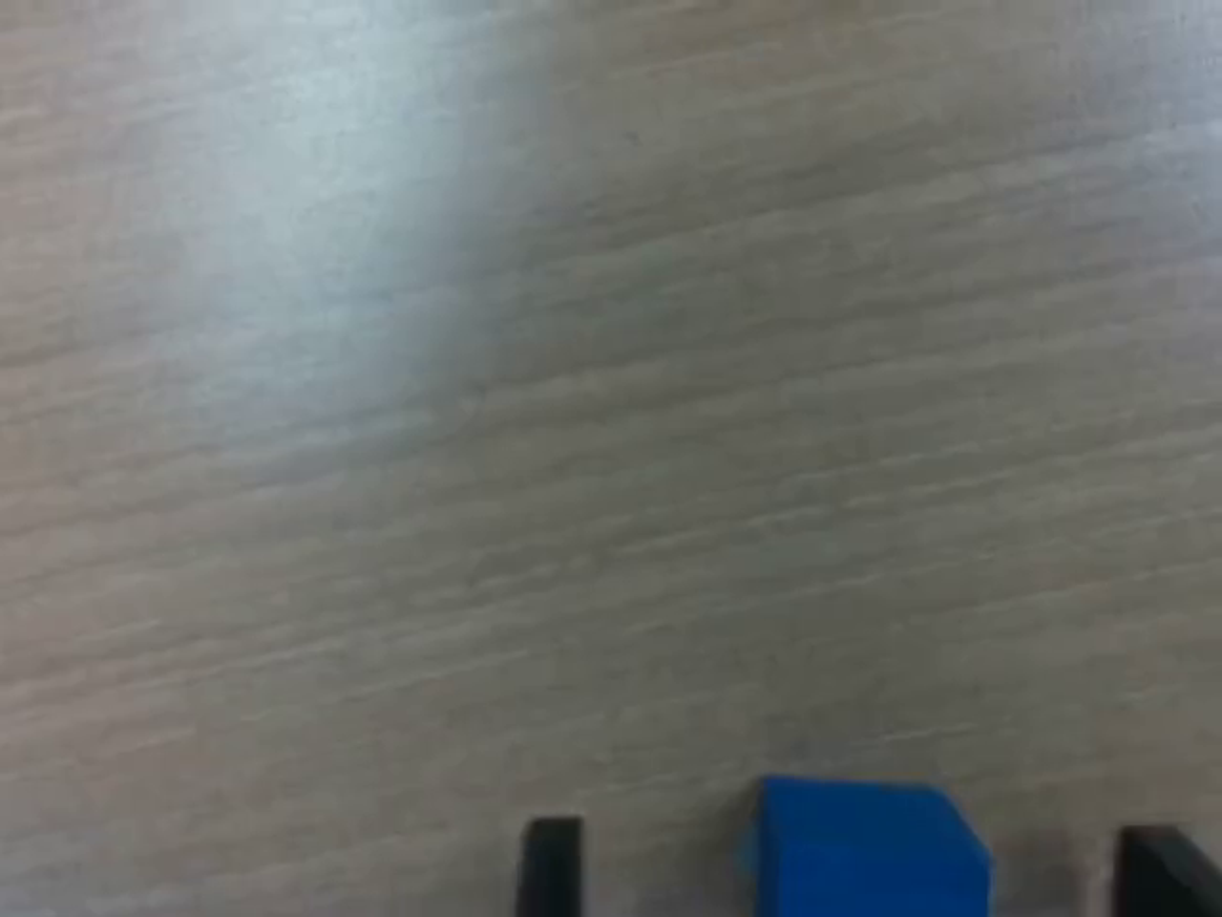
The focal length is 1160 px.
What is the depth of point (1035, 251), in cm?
16.5
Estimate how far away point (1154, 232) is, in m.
0.164
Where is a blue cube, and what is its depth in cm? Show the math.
Position in the image: (846, 849)
Endpoints: (760, 846), (982, 846)
Apparent size = 982 - 760 = 222 px
Physical size ≈ 2.7 cm
Depth = focal length · physical size / apparent size = 1160 · 2.7 / 222 = 14.1 cm
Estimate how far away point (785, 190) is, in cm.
16.7
